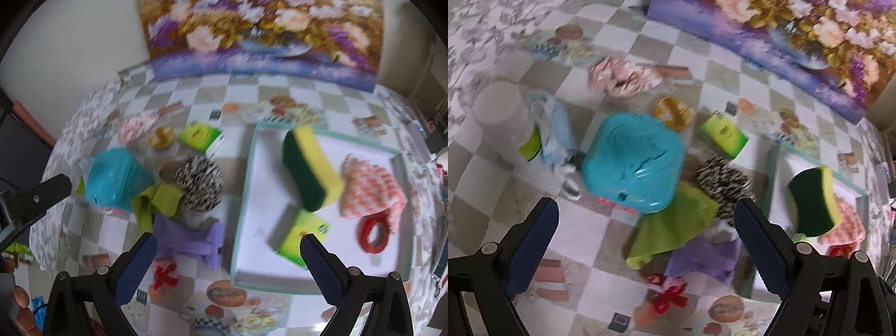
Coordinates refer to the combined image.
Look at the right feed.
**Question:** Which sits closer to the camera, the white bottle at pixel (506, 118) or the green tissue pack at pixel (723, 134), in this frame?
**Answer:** Going with the white bottle.

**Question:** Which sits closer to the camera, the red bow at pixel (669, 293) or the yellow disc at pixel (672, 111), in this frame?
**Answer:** Going with the red bow.

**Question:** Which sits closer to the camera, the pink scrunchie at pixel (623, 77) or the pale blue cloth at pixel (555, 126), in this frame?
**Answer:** Going with the pale blue cloth.

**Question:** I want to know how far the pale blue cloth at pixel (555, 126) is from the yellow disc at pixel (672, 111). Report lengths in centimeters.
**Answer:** Straight line: 15.5 cm.

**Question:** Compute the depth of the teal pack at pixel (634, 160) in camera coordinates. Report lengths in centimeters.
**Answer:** Looks like 19.6 cm.

